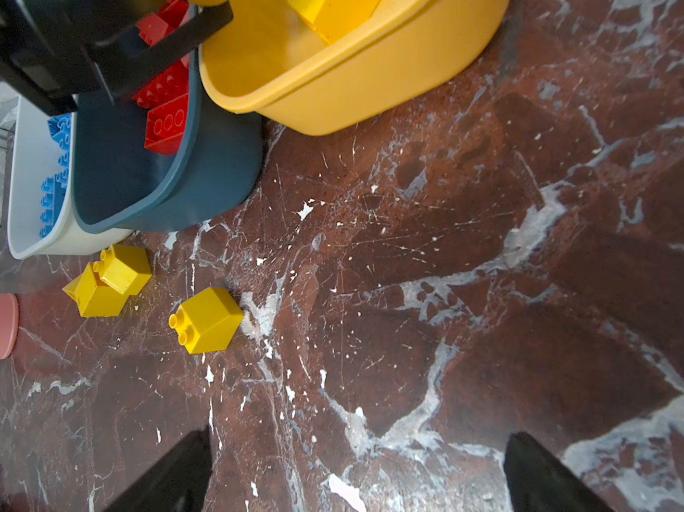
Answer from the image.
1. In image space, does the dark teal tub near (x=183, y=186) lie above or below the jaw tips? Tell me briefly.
The dark teal tub near (x=183, y=186) appears above the jaw tips in the shot.
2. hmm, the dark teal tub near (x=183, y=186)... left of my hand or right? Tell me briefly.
Left, that's it.
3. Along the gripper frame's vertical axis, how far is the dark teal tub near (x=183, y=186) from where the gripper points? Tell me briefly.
Move the gripper 40 millimeters up.
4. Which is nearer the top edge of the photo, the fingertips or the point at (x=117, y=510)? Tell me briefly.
The fingertips are nearer the top of the photo than the point at (x=117, y=510).
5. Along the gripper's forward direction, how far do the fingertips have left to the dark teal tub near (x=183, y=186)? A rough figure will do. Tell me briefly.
125 millimeters ahead.
